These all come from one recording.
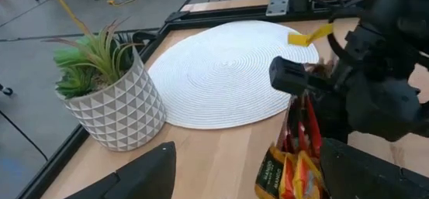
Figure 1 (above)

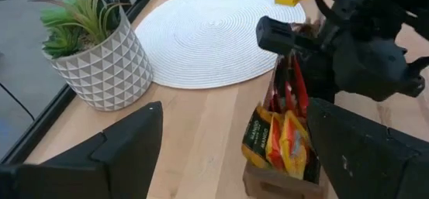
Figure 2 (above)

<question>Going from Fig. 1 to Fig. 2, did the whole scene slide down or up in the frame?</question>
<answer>up</answer>
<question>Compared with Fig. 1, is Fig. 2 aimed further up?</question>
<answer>no</answer>
